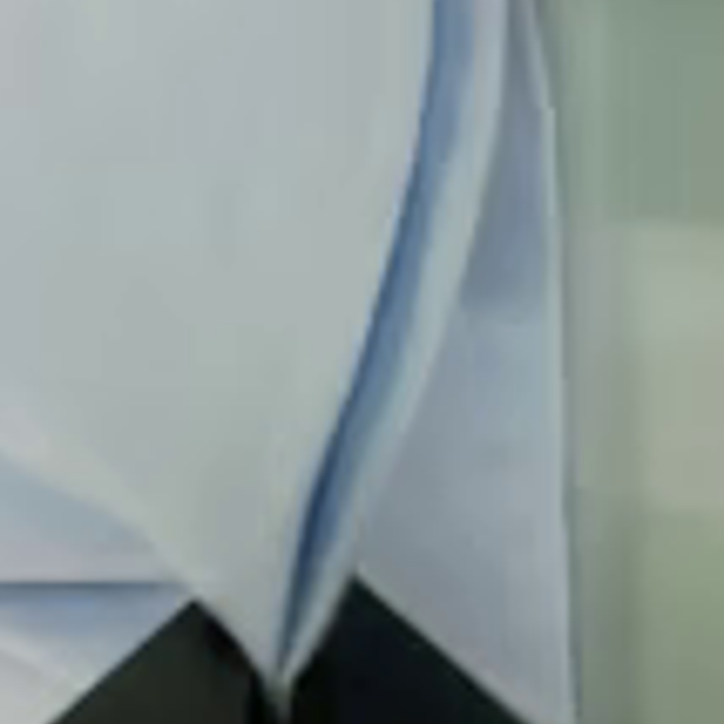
Input: What's the camera depth reading for the surface at (422, 666) in centimetres? Just the number.
Output: 15.9
Input: Is the distance from the camera to the surface at (91, 713) greater than the distance to the surface at (598, 456)? True or false?
Output: False
Input: Which of the surface at (341, 632) or the surface at (470, 612) is the shorter distance from the camera?
Output: surface at (341, 632)
Input: depth from camera for the surface at (659, 639)
[centimetres] Just the number.
Output: 22.8
Input: Estimate how far the surface at (666, 470) lies from the surface at (91, 713) in the physical scene. [centimetres] Just the number.
Output: 9.9
